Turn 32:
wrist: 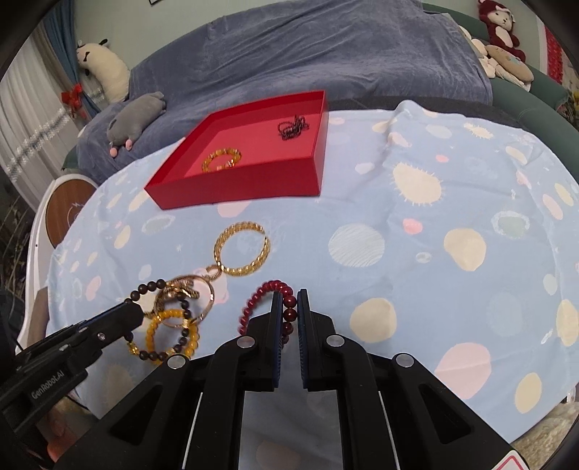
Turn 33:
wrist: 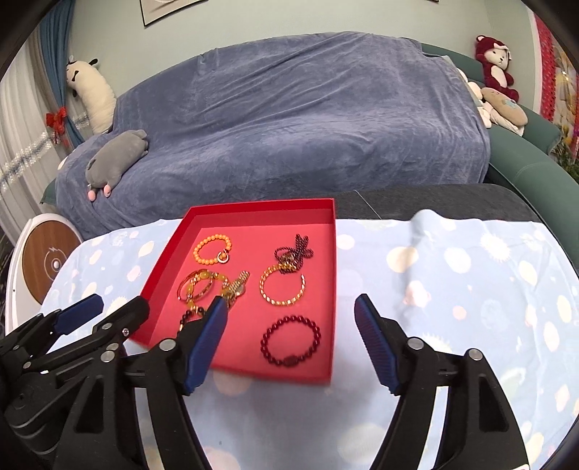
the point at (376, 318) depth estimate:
9 centimetres
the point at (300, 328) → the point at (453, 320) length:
19 centimetres
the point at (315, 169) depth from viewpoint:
78 centimetres
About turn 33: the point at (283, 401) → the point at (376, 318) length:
16 centimetres
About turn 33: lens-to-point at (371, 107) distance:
89 centimetres
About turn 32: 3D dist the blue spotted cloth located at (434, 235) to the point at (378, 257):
6 centimetres
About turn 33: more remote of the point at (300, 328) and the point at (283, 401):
the point at (300, 328)
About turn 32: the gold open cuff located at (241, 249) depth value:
22 centimetres
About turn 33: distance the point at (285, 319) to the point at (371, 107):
105 centimetres
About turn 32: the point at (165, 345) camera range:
17 centimetres
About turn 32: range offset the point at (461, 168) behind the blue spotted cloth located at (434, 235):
4 centimetres
